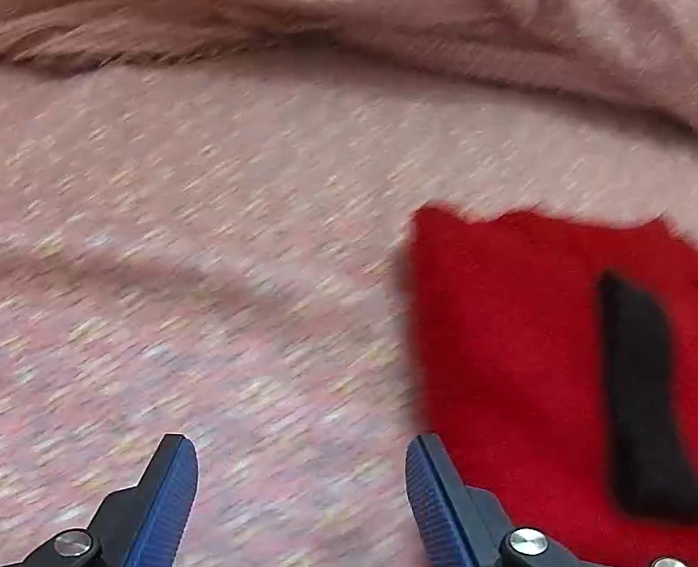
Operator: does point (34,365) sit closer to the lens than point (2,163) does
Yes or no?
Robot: yes
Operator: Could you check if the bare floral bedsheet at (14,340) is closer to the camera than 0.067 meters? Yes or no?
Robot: no
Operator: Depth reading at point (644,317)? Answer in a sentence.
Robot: It's about 0.188 meters away.
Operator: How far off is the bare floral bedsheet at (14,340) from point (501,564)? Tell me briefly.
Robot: Around 0.179 meters, point to point.
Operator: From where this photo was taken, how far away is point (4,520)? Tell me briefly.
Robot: Somewhere near 0.115 meters.
